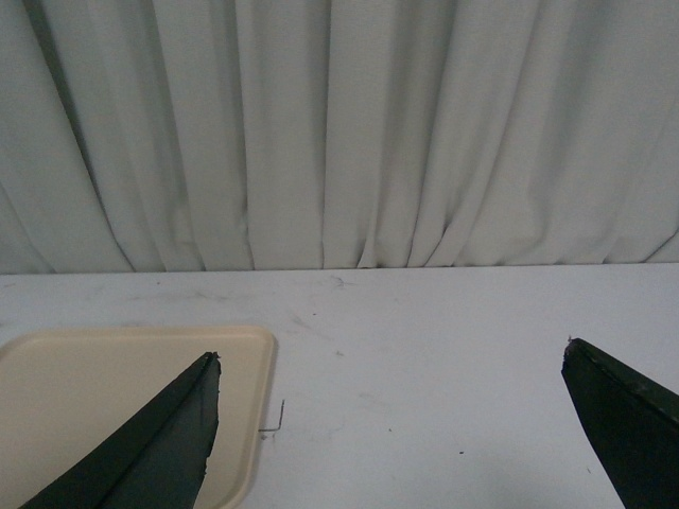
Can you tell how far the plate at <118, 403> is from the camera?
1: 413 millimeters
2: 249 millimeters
1
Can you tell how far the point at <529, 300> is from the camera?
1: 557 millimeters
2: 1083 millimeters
1
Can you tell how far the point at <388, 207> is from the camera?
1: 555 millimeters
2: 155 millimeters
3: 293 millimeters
1
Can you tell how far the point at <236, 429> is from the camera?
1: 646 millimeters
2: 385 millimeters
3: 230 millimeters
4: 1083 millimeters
2
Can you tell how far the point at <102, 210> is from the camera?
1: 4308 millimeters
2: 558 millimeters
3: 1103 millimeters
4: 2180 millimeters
2
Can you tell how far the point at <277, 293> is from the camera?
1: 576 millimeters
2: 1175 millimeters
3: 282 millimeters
1
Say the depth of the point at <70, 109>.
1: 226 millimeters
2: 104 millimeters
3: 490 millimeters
3
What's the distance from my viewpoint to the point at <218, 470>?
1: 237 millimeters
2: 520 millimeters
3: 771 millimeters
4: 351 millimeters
4
